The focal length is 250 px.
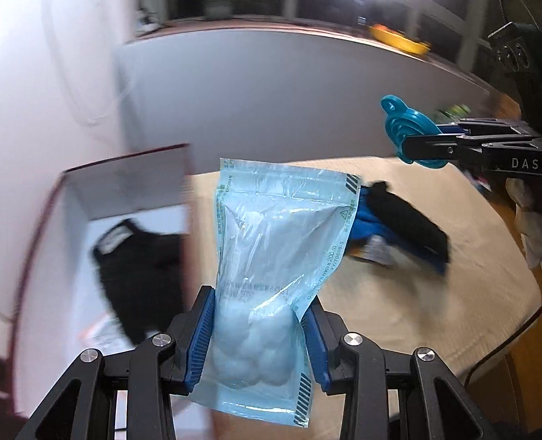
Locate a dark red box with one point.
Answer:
(39, 242)

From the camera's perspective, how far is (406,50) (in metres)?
0.661

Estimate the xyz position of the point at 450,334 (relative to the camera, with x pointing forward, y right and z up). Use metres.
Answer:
(0.237, 0.235, -0.145)

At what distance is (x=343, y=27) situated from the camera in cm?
71.4

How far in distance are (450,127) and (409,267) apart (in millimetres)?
203

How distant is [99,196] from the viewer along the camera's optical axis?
292 millimetres

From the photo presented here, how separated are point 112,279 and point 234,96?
60.2 cm

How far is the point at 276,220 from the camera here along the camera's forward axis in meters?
0.117

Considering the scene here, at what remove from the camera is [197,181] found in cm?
38.8

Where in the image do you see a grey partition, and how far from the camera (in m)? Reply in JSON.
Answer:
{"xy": [262, 92], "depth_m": 0.654}

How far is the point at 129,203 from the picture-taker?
1.051ft

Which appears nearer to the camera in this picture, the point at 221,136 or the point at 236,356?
the point at 236,356

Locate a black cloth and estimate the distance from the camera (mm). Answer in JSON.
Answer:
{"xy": [409, 226], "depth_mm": 294}

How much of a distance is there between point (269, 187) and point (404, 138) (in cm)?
12.0

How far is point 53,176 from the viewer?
0.244 metres

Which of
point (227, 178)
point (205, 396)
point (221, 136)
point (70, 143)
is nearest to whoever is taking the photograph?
point (205, 396)

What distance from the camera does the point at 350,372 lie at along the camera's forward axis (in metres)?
0.067

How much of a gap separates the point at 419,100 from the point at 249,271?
1.018 metres

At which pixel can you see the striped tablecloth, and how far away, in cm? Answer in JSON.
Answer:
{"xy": [405, 303], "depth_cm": 26.8}

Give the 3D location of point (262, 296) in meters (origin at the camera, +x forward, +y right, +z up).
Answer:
(0.109, -0.003, -0.034)
